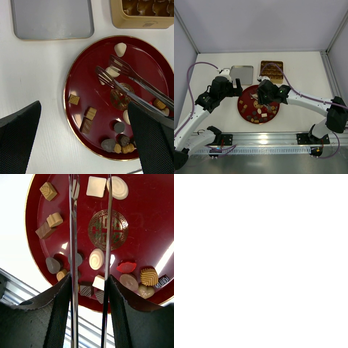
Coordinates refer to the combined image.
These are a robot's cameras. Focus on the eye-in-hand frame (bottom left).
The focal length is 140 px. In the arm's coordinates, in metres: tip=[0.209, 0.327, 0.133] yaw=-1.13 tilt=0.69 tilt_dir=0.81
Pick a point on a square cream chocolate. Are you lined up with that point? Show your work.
Square cream chocolate: pixel (96, 186)
Where the gripper would land if lowered vertically: (108, 256)
Error right in the picture ≈ -0.019 m
Error up in the picture ≈ 0.112 m
Picture right, in the arm's axes = (cos(yaw), sin(yaw)) = (cos(-1.13), sin(-1.13)) = (0.427, -0.904)
Picture up, in the arm's axes = (-sin(yaw), cos(yaw)) = (0.904, 0.427)
Move = error right × picture right + error up × picture up = -0.019 × (0.427, -0.904) + 0.112 × (0.904, 0.427) = (0.093, 0.065) m
Goal = tip + move = (0.209, 0.327) + (0.093, 0.065) = (0.302, 0.392) m
Distance to move = √(0.093² + 0.065²) = 0.113 m
Lined up (within 0.02 m)? 0.113 ≥ 0.02, so no
